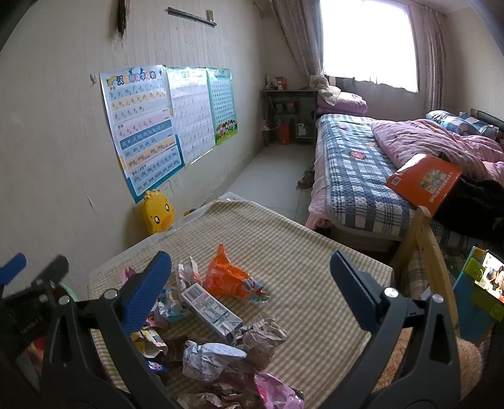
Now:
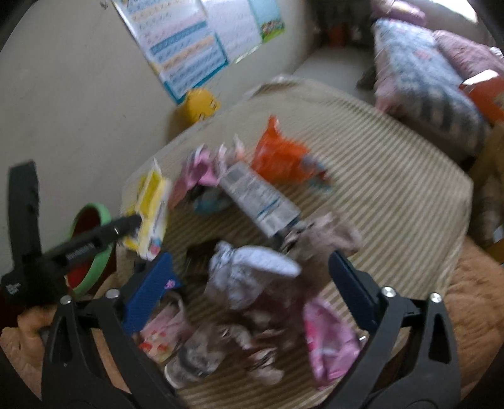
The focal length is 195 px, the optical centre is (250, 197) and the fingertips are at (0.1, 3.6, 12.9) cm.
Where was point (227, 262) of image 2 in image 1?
[197, 352]
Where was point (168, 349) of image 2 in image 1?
out of view
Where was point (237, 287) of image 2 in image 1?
[207, 366]
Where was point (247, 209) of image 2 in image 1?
[205, 318]
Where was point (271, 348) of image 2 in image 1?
[236, 404]
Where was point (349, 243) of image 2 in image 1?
[280, 336]
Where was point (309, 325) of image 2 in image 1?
[260, 387]
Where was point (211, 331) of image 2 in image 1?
[189, 399]
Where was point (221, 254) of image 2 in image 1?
[192, 347]
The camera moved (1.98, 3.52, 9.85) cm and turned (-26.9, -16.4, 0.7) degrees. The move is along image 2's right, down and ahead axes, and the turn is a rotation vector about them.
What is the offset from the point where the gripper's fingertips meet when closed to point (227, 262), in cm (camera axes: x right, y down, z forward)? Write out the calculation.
Same point in image 1: (197, 352)
Lens distortion: too large to triangulate
Depth ≈ 15.7 cm
Right of the camera ≈ -2.0 cm
Down from the camera ≈ 5.5 cm
From the fingertips = (right, down, depth) − fingertips = (-2.0, 5.5, 15.7) − (0.1, 3.6, 12.9) = (-2.1, 1.9, 2.8) cm
Between the fingers? no
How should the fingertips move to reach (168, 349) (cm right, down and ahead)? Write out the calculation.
Same point in image 1: out of view, so can't triangulate
Depth ≈ 16.2 cm
Right of the camera ≈ -9.7 cm
Down from the camera ≈ 18.0 cm
From the fingertips = (right, down, depth) − fingertips = (-9.7, 18.0, 16.2) − (0.1, 3.6, 12.9) = (-9.8, 14.4, 3.3) cm
Between the fingers? no
